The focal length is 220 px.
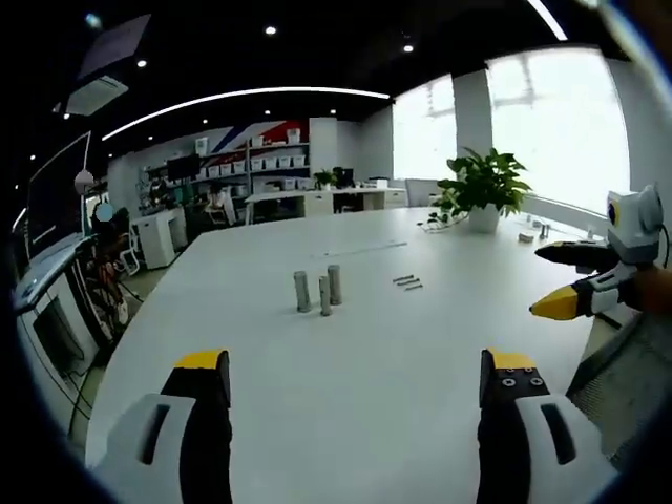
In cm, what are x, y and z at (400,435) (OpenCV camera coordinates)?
(4.6, 16.3, 14.9)

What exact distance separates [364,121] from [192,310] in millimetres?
6077

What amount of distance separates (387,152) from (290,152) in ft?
7.883

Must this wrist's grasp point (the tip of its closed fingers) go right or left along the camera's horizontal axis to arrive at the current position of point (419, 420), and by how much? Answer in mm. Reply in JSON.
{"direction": "right", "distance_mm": 63}

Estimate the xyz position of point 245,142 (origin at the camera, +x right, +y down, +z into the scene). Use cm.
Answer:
(-265.8, -287.8, 466.1)

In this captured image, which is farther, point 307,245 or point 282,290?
point 307,245

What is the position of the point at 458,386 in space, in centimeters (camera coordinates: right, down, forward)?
(11.9, 14.4, 19.2)

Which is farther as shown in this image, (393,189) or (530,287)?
(393,189)

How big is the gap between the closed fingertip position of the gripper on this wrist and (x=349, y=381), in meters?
0.129

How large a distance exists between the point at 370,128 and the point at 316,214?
3.379 meters

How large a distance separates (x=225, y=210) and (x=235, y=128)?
8.136ft

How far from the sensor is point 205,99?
8.543ft

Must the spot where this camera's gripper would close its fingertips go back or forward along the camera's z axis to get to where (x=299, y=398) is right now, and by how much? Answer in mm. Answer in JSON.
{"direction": "forward", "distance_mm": 77}

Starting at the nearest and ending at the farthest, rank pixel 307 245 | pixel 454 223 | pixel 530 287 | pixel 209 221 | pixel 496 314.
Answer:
pixel 496 314, pixel 530 287, pixel 307 245, pixel 454 223, pixel 209 221

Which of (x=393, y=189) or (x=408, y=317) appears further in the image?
(x=393, y=189)

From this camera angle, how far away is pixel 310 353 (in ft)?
0.854

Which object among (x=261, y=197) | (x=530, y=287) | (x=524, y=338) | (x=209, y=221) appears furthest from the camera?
(x=209, y=221)

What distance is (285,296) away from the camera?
392 millimetres

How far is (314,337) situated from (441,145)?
363.0cm

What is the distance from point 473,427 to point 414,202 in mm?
1755

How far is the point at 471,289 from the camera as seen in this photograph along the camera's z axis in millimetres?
391

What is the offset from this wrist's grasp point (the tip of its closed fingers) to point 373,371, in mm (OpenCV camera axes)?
(23, 74, 115)

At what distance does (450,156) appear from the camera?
2.897 metres

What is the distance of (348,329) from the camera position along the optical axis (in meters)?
0.306

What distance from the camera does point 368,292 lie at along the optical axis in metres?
0.404

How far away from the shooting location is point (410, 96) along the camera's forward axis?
11.109ft

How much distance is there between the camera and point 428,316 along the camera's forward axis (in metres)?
0.323
